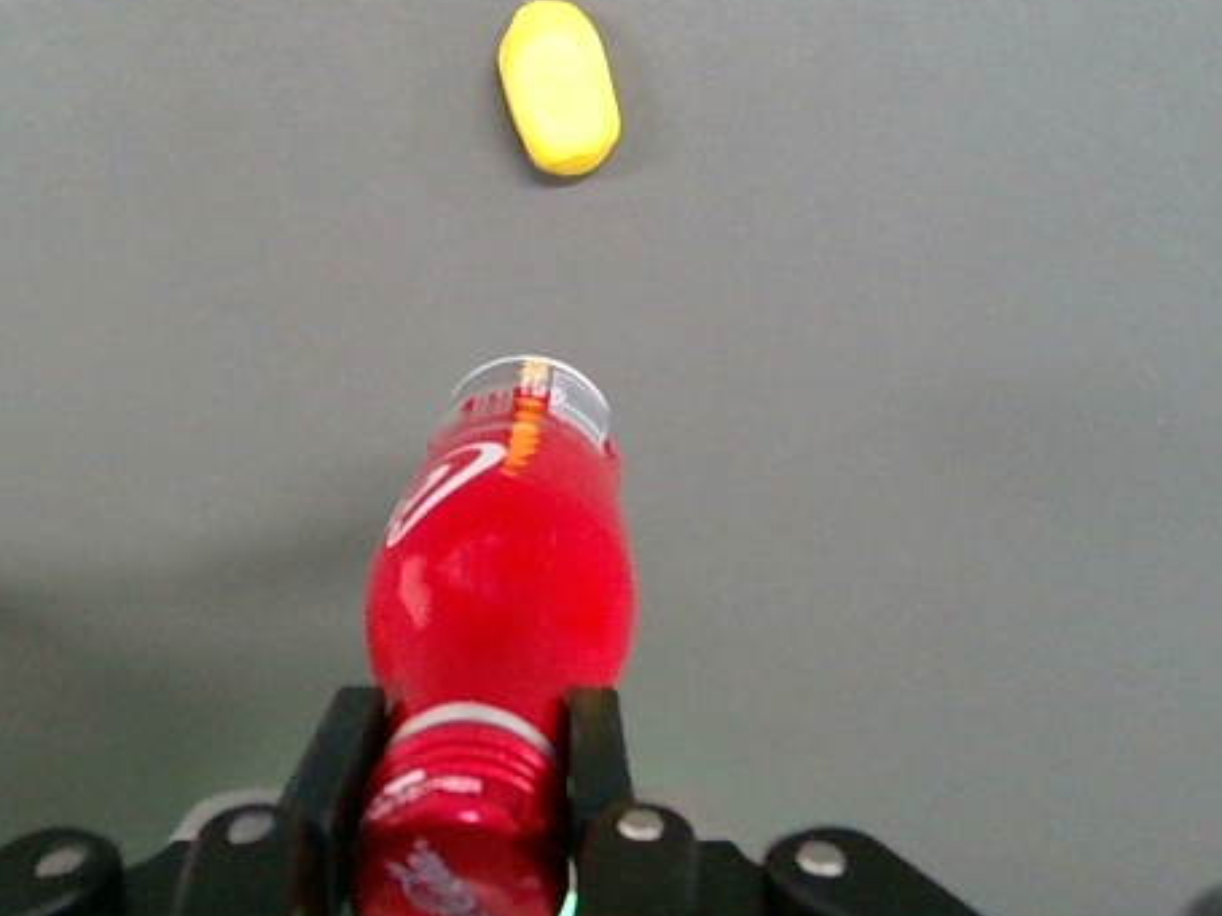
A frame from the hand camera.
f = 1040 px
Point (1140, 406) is 0 cm above the work surface.
